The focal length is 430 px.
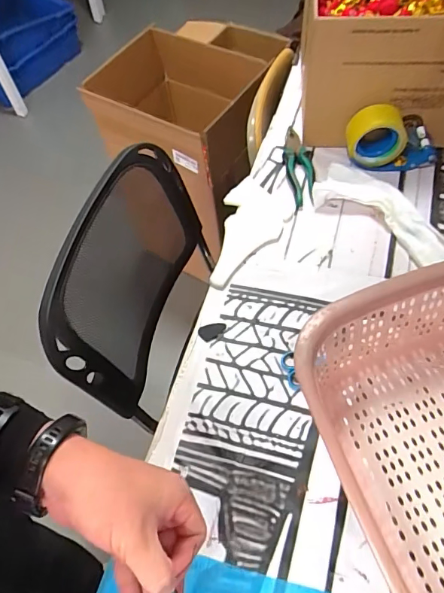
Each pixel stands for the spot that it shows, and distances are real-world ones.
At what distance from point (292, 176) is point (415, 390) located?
19.40 inches

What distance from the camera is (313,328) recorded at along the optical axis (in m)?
0.396

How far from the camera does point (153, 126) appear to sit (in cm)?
112.2

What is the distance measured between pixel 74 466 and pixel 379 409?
1.021 ft

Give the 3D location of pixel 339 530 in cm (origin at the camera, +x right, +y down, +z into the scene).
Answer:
(13.7, 27.4, 49.0)

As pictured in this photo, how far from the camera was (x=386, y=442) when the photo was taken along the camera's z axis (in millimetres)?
430

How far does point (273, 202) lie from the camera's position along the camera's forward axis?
0.781 metres

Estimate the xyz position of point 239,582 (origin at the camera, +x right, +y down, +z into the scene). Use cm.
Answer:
(2.0, 31.9, 46.8)

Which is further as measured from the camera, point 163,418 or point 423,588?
point 163,418

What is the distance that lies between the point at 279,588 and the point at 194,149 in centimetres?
95.0

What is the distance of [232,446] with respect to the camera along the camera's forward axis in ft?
1.780

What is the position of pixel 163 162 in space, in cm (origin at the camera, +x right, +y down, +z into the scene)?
(-11.6, -26.9, 87.2)

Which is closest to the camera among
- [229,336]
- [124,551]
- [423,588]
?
[124,551]

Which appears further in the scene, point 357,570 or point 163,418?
point 163,418

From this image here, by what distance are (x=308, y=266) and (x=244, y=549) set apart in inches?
16.46

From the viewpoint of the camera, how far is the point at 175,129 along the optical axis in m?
1.076

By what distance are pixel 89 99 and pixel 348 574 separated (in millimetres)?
1252

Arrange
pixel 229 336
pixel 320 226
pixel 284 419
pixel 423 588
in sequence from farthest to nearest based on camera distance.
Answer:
pixel 320 226 > pixel 229 336 > pixel 284 419 > pixel 423 588

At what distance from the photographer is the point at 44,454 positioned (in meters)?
0.297

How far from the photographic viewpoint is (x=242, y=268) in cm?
69.7

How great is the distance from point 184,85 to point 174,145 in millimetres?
567

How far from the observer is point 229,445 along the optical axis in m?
0.543

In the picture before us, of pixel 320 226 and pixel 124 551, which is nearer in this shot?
pixel 124 551
